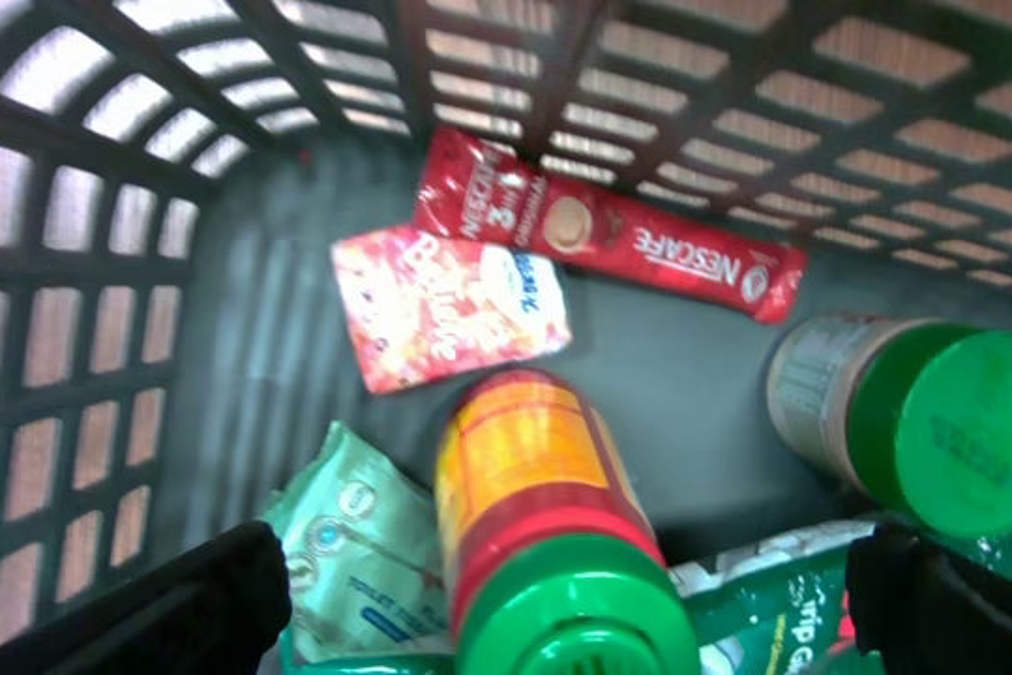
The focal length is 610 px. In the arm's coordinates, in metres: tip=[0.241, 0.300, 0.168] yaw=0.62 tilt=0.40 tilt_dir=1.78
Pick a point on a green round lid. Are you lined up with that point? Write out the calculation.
Green round lid: at (578, 612)
Going straight down, the gripper lands at: (565, 538)
Offset right in the image ≈ 0.001 m
Offset up in the image ≈ -0.009 m
Image right, in the arm's axes = (cos(yaw), sin(yaw)) = (cos(0.62), sin(0.62)) = (0.814, 0.581)
Image up, in the arm's axes = (-sin(yaw), cos(yaw)) = (-0.581, 0.814)
Move = offset right × image right + offset up × image up = 0.001 × (0.814, 0.581) + (-0.009) × (-0.581, 0.814) = (0.006, -0.007) m
Goal = tip + move = (0.241, 0.300) + (0.006, -0.007) = (0.247, 0.293) m
Length of the move = √(0.006² + (-0.007)²) = 0.009 m
Lined up (within 0.02 m)? 0.009 < 0.02, so yes
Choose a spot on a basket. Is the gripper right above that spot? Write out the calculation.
Basket: at (915, 134)
Going straight down, the gripper lands at: (565, 538)
Offset right in the image ≈ 0.084 m
Offset up in the image ≈ 0.076 m
Image right, in the arm's axes = (cos(yaw), sin(yaw)) = (cos(0.62), sin(0.62)) = (0.814, 0.581)
Image up, in the arm's axes = (-sin(yaw), cos(yaw)) = (-0.581, 0.814)
Move = offset right × image right + offset up × image up = 0.084 × (0.814, 0.581) + 0.076 × (-0.581, 0.814) = (0.024, 0.111) m
Goal = tip + move = (0.241, 0.300) + (0.024, 0.111) = (0.265, 0.411) m
Length of the move = √(0.024² + 0.111²) = 0.114 m
Lined up (within 0.02 m)? 0.114 ≥ 0.02, so no
